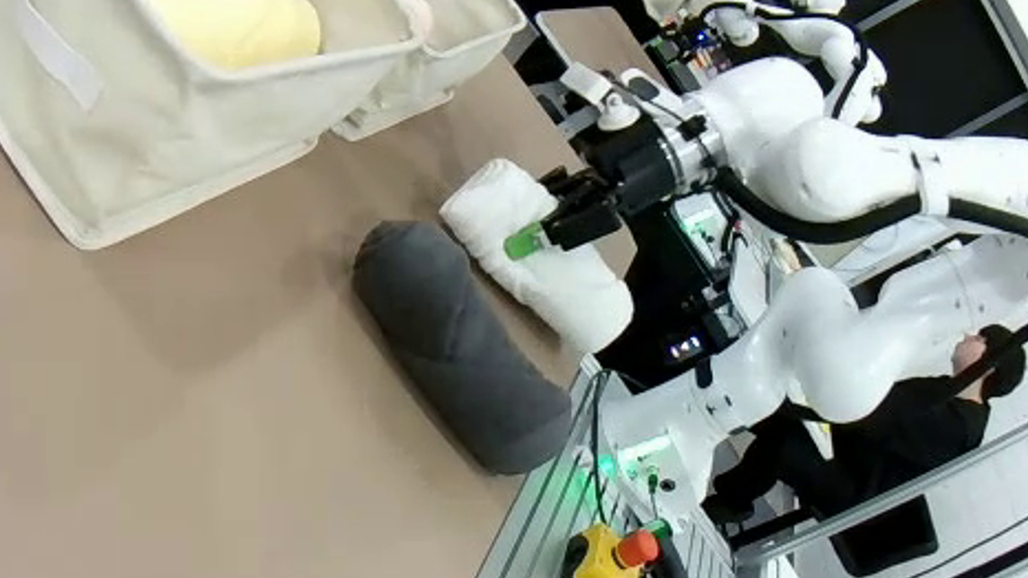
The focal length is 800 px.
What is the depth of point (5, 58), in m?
0.336
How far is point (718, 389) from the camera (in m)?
1.056
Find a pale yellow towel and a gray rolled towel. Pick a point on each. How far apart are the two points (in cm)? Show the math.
Pale yellow towel: at (237, 18), depth: about 46.8 cm
Gray rolled towel: at (464, 345), depth: about 55.7 cm
Gap across the image: about 26.5 cm
Depth gap = 55.7 - 46.8 = 8.9 cm
Distance = sqrt(gap across the image^2 + depth gap^2) = sqrt(26.5^2 + 8.9^2) = 28.0 cm
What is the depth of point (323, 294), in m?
0.543
